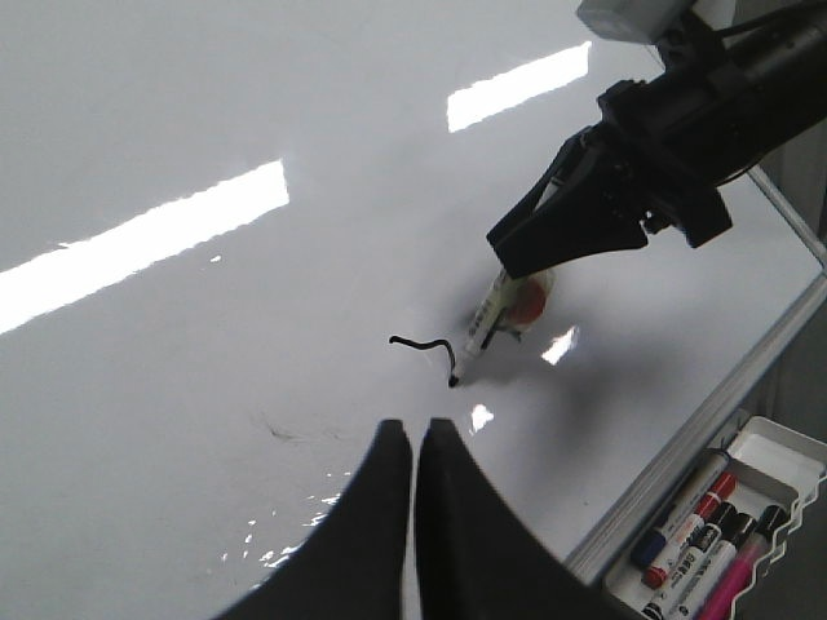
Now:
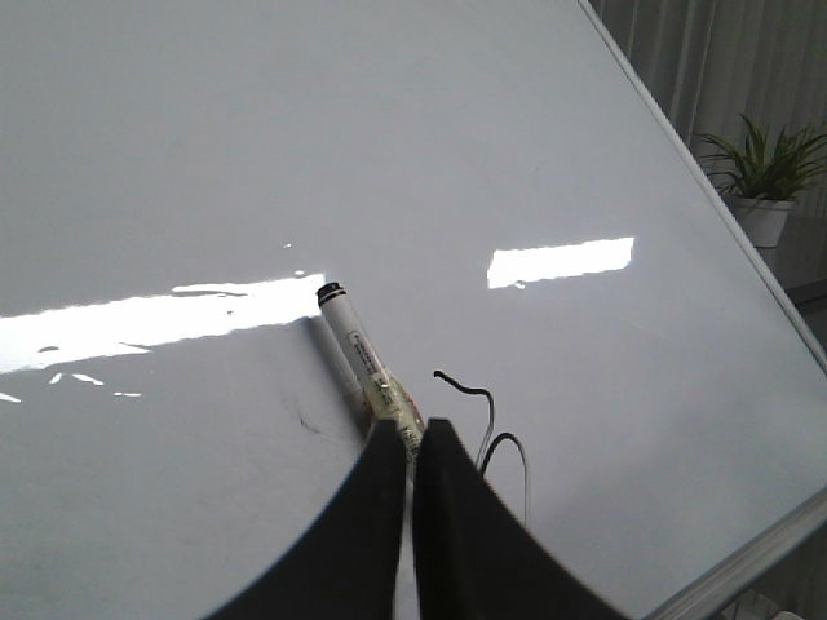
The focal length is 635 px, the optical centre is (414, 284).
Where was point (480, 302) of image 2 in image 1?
[422, 249]
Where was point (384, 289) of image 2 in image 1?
[323, 270]
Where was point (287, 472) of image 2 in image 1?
[271, 484]
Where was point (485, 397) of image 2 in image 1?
[443, 346]
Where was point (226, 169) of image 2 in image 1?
[128, 192]
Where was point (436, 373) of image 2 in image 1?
[392, 339]
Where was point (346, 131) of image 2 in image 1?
[244, 100]
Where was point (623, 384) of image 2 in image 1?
[575, 285]
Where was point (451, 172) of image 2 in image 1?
[366, 111]
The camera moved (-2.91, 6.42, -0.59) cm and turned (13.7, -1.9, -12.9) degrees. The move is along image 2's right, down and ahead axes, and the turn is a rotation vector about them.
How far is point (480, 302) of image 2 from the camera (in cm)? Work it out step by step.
Same point in image 1: (422, 249)
Lens distortion: small
Corrected for the turn = (422, 249) rotated by (-13.7, 1.9, 12.9) degrees = (434, 406)
Shift in y = 406 - 302 = 104 px
Pixels from centre = 406 - 284 = 122 px
Depth = (focal length × move down - pixels from centre × move ahead) / shift = (635 × 6.42 - 122 × (-0.59)) / 104 = (4076.7 - (-71.98)) / 104 = 4148.68 / 104 = 39.9 cm
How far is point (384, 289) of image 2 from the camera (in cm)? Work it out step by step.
Same point in image 1: (323, 270)
Lens distortion: small
Corrected for the turn = (323, 270) rotated by (-13.7, 1.9, 12.9) degrees = (331, 404)
Shift in y = 404 - 289 = 115 px
Pixels from centre = 404 - 284 = 120 px
Depth = (focal length × move down - pixels from centre × move ahead) / shift = (635 × 6.42 - 120 × (-0.59)) / 115 = (4076.7 - (-70.8)) / 115 = 4147.5 / 115 = 36.1 cm
